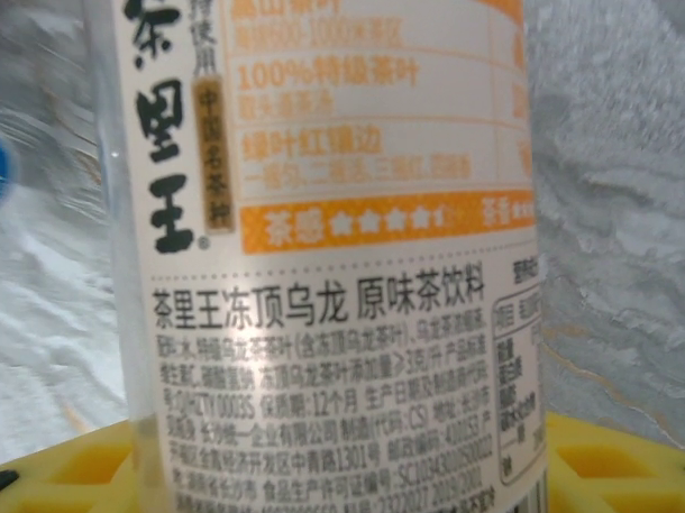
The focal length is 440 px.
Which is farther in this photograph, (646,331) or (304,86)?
(646,331)

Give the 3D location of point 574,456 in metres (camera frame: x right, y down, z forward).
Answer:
(0.038, 0.032, 0.070)

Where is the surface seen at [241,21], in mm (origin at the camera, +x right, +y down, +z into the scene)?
(-10, -24, 44)

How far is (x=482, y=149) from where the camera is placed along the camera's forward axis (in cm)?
5.1

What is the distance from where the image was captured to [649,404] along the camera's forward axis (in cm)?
12.7

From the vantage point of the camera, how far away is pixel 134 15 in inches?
1.86

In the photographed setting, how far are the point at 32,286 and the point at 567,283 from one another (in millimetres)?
169

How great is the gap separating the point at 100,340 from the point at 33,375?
0.079 ft

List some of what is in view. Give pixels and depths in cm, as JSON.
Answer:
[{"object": "tea bottle", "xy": [332, 268], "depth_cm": 4.4}]

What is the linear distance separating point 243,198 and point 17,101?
5.99 inches

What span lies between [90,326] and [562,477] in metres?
0.135

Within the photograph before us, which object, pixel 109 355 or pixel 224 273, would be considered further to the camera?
pixel 109 355

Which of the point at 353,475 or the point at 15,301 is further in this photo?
the point at 15,301

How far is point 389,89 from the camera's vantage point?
0.045 m

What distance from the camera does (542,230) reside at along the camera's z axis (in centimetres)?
13.4

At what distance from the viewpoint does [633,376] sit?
5.05 inches

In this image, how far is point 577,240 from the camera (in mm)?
133

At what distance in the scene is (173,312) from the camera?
4.8cm
